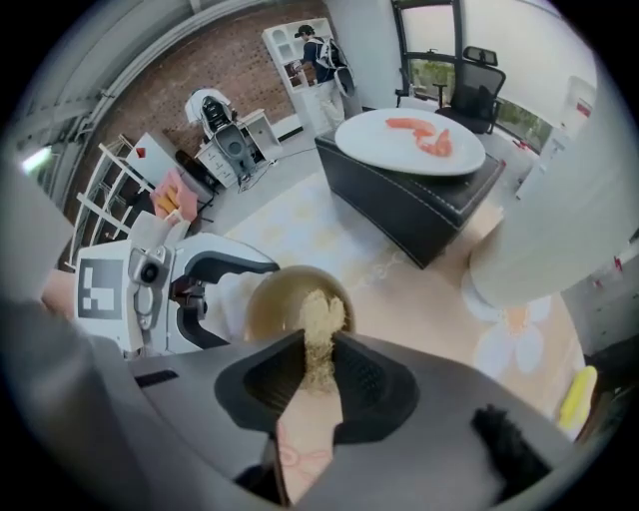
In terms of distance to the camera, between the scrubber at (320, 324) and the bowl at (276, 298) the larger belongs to the bowl.
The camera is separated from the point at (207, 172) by 204 centimeters.
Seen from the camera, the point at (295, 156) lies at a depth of 196 centimeters.
